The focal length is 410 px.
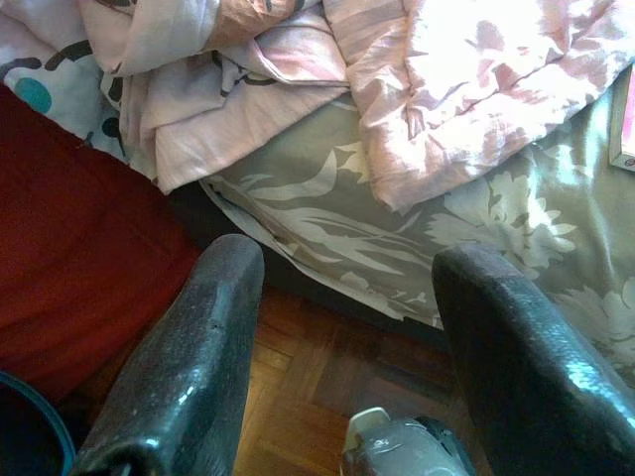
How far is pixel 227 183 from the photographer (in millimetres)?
417

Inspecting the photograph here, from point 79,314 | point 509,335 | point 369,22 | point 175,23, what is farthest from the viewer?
point 79,314

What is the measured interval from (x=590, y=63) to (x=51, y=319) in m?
0.63

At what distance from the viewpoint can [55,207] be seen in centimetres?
45.3

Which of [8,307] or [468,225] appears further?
[8,307]

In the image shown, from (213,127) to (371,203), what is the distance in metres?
0.14

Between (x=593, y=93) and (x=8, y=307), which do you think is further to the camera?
(x=8, y=307)

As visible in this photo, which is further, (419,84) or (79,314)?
(79,314)

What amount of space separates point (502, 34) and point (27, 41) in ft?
1.22

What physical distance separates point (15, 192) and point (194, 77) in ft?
0.83

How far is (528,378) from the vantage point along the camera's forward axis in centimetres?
6.1

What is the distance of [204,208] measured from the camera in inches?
20.44

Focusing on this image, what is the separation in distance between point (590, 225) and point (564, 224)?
18 mm

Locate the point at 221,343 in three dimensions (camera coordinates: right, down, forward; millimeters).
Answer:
(-15, 17, 62)

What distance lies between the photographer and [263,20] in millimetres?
283

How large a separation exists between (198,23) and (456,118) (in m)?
0.19

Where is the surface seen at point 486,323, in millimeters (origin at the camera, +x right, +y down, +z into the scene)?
(31, 16, 74)

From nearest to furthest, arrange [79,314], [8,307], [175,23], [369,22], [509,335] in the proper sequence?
[509,335]
[175,23]
[369,22]
[8,307]
[79,314]

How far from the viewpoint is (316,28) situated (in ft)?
1.01

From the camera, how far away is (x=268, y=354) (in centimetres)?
68.7

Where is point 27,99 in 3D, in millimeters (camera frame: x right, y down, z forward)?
(-227, -105, 310)

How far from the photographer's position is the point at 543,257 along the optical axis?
314 millimetres

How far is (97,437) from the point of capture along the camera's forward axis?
5.3cm
